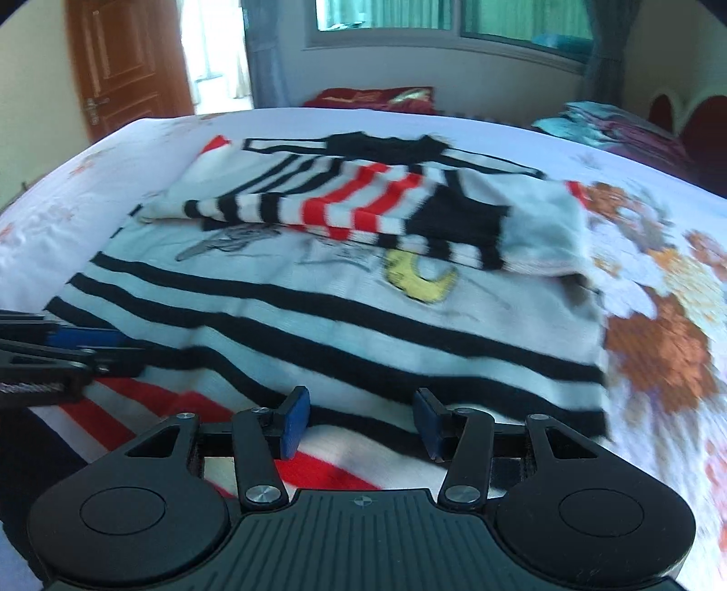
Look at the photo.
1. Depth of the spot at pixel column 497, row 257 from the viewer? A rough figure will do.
9 in from the camera.
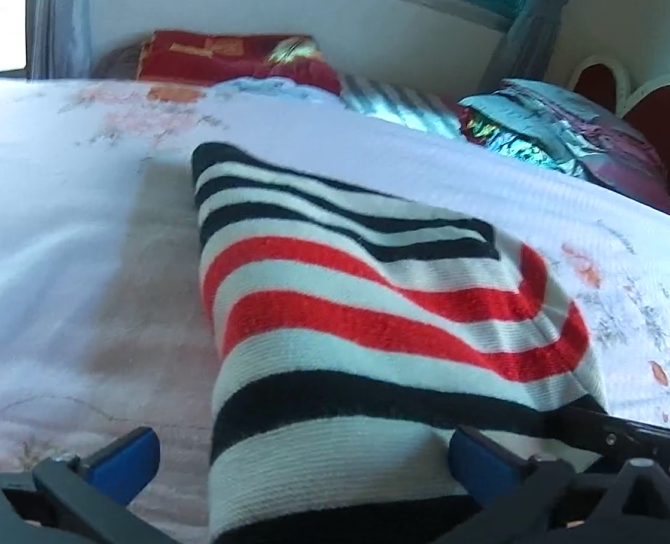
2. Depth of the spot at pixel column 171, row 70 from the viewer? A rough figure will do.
43 in from the camera.
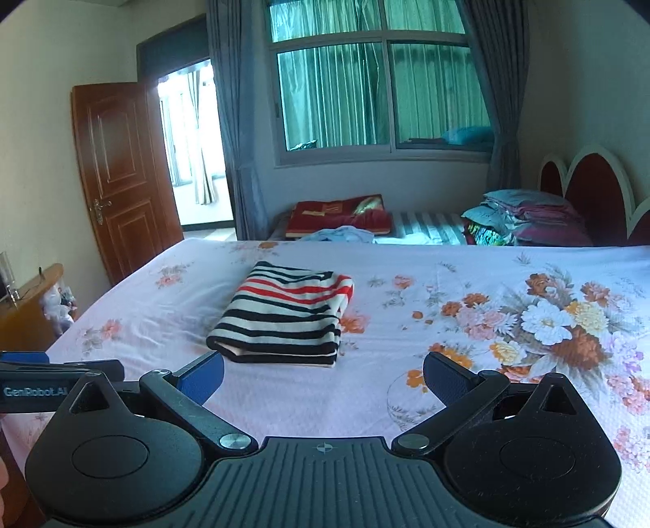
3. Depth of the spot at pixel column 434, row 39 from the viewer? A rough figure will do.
61 in from the camera.
